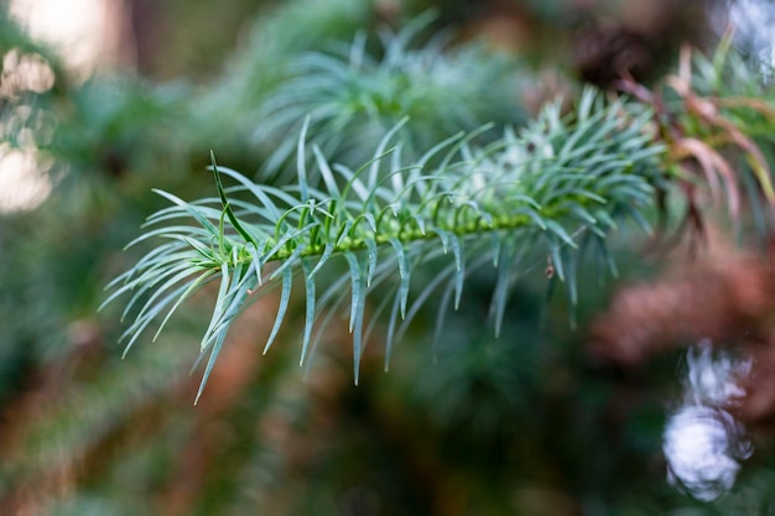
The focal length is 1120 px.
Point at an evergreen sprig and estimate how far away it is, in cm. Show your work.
Position in the image: (398, 224)
Edges: (110, 298), (655, 160)
Apparent size = sqrt((655 - 110)^2 + (298 - 160)^2) = 562 px
Physical size: about 17.0 cm
Depth = focal length * physical size / apparent size = 1120 * 17.0 / 562 = 33.9 cm
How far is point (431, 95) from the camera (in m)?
0.45
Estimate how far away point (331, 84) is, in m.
0.45
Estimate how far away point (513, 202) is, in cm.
33.6
